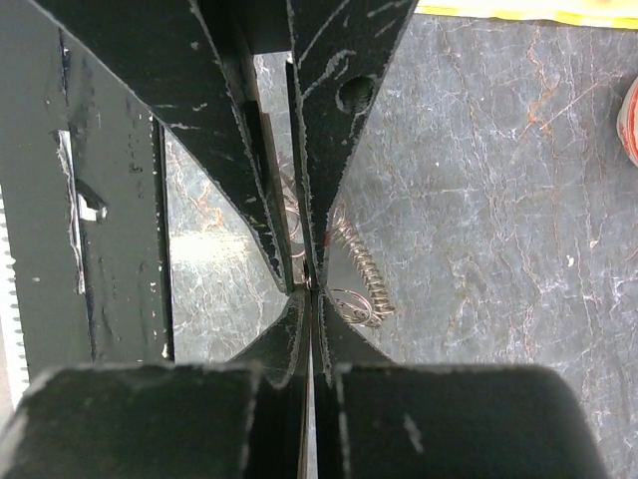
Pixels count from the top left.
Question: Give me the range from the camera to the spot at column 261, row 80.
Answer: 30 centimeters.

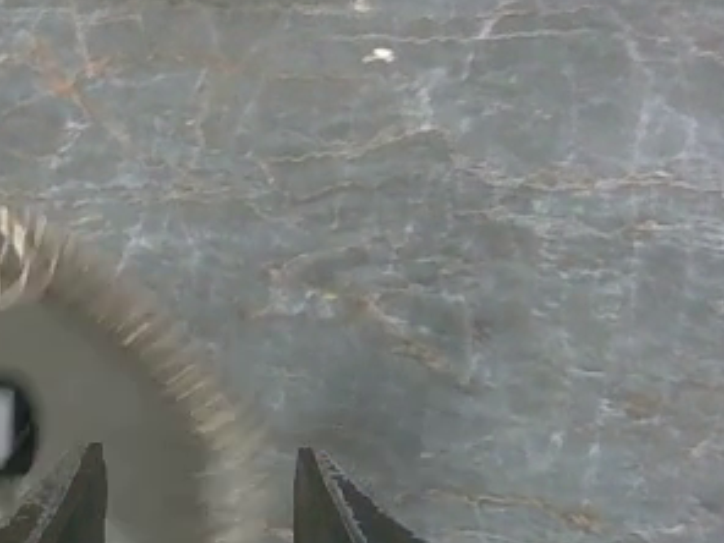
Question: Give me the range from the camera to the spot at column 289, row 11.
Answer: 40 centimeters.

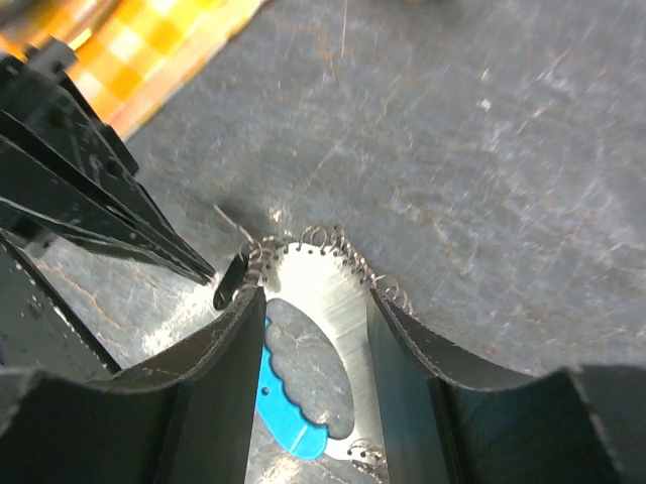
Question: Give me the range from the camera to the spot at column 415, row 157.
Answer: 31 centimeters.

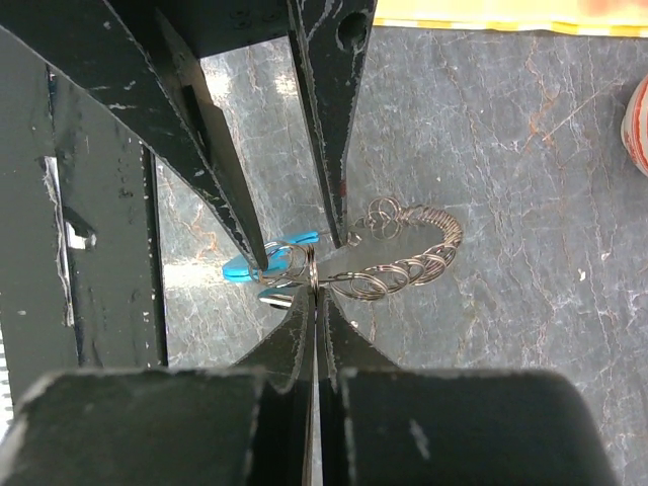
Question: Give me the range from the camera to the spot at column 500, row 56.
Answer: 31 centimeters.

